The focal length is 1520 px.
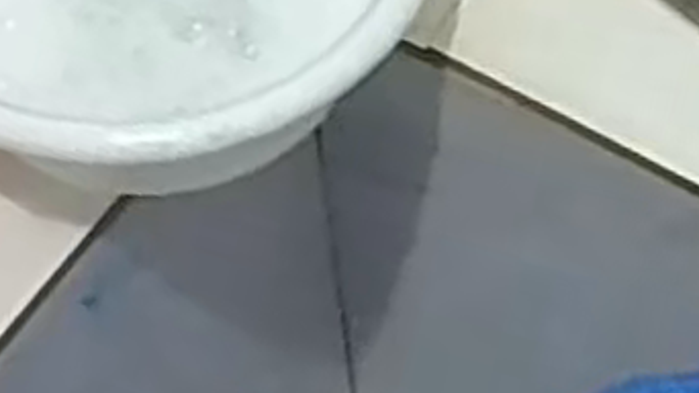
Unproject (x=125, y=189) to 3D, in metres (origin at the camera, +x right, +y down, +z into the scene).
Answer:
(-0.082, -0.003, 0.552)

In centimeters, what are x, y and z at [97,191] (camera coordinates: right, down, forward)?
(-9.2, -0.2, 54.9)

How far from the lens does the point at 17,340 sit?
1.770ft

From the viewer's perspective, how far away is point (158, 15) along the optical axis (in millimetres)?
569

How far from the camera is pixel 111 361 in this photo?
657 millimetres

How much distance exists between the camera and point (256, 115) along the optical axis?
479 millimetres

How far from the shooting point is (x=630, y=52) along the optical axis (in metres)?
0.584

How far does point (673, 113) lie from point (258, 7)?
158 millimetres

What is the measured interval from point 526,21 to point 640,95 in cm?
5.4

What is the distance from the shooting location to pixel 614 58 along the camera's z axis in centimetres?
58.3

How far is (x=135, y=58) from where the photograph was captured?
55.8cm

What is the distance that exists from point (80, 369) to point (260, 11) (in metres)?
0.165

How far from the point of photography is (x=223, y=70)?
0.554 m

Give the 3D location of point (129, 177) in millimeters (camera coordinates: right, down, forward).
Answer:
(-79, -7, 547)

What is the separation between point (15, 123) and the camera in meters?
0.476

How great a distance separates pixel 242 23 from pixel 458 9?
0.089 metres

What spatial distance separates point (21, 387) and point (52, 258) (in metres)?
0.053
